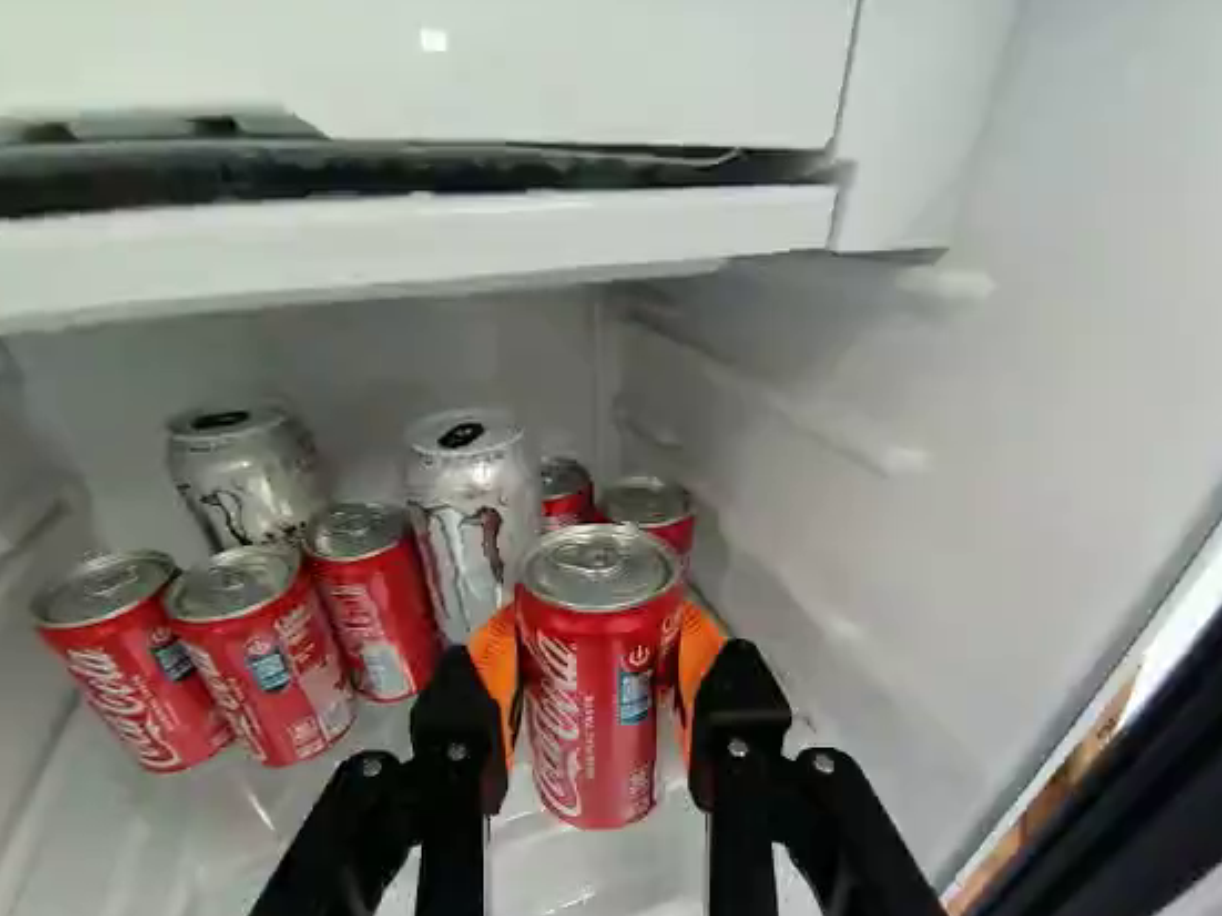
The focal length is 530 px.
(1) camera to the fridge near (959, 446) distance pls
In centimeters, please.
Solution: About 17.7 centimeters
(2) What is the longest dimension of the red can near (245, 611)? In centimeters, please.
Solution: About 10.9 centimeters
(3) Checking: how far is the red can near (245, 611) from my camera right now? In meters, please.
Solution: About 0.229 meters
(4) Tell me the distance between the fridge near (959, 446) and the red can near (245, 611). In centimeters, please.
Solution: About 28.5 centimeters
